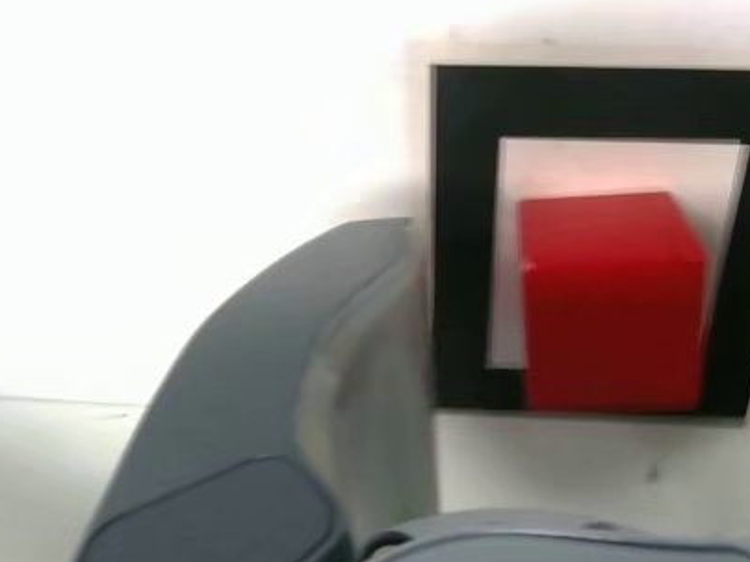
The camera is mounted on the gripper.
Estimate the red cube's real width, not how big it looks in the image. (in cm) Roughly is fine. 4 cm
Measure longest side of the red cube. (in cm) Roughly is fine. 6 cm
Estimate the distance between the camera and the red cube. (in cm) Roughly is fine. 16 cm
